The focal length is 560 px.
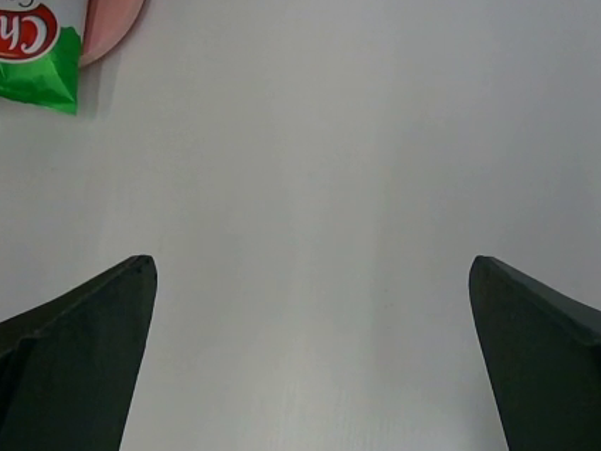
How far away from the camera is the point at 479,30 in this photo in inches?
18.47

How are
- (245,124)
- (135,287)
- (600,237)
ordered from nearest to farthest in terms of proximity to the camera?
1. (135,287)
2. (600,237)
3. (245,124)

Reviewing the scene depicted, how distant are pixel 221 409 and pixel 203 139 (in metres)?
0.248

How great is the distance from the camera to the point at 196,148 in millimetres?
543

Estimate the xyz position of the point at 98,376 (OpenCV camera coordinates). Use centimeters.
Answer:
(-4.0, 3.0, 11.3)

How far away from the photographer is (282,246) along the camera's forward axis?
0.486m

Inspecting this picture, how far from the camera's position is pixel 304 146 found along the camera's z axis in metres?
0.502

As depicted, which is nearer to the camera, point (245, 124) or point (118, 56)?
point (245, 124)

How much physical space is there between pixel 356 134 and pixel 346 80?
5.6 cm

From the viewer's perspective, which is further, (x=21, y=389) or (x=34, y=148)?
(x=34, y=148)

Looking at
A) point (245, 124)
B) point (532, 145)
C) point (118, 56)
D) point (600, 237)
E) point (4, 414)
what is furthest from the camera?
point (118, 56)

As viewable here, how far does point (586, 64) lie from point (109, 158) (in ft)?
1.495

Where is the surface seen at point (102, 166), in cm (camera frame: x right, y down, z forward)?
(-20.5, -6.1, 57.8)

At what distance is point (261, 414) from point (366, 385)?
90 mm

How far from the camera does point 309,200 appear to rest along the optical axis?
48.7 cm

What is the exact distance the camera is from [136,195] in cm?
55.4

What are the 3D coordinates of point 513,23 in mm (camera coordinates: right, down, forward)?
(183, -173, 460)

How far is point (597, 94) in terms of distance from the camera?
42.2cm

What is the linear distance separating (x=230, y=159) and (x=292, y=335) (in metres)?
0.175

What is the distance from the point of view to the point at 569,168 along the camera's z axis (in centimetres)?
41.7

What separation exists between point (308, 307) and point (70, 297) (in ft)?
1.183

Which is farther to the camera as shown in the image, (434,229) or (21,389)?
(434,229)

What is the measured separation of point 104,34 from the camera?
23.18 inches
